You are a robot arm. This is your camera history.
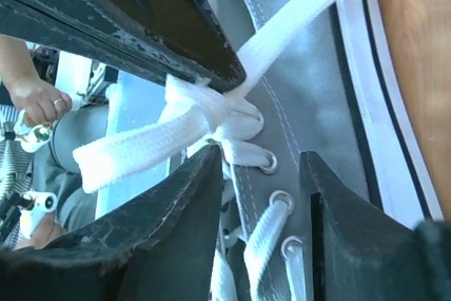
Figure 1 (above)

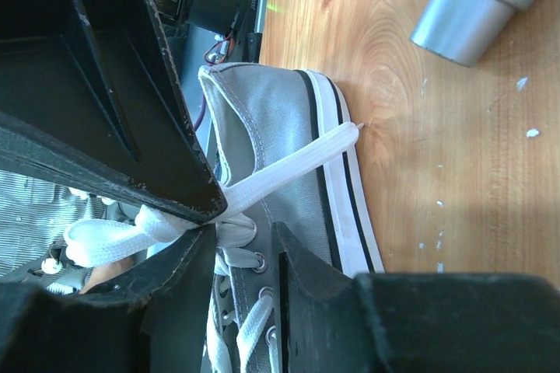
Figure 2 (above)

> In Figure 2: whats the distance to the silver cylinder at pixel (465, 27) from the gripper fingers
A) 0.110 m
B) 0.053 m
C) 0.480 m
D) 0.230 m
A
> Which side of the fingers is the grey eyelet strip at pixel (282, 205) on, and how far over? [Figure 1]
0.008 m to the right.
